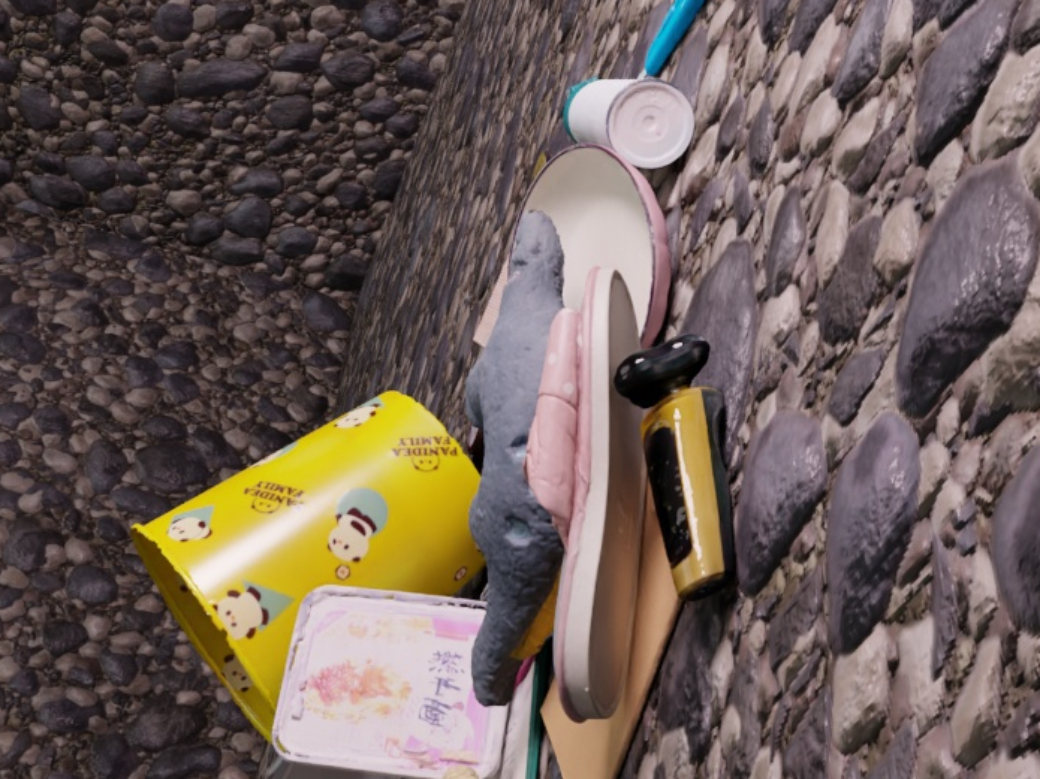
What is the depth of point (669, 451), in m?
0.72
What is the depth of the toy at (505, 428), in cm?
94.5
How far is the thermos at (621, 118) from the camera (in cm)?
111.9
